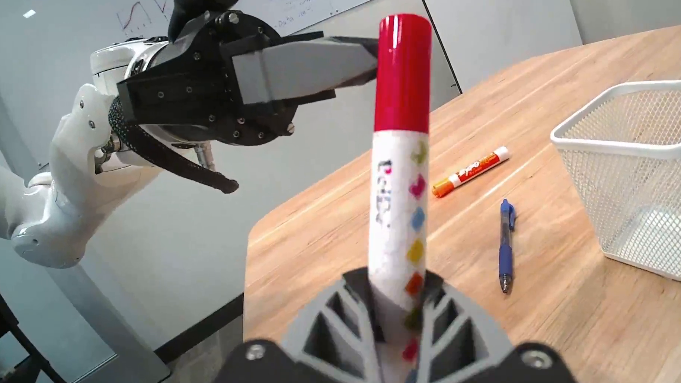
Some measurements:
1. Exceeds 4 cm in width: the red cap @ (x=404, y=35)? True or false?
False
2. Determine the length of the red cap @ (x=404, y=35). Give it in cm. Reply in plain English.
close to 3.4 cm
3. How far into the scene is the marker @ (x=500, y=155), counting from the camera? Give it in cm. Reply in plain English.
It's about 49.5 cm away.
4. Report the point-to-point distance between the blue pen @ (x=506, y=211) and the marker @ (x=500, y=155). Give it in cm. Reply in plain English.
Somewhere around 14.1 cm.
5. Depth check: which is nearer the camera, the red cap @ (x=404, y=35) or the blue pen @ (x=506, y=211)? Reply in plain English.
The red cap is nearer.
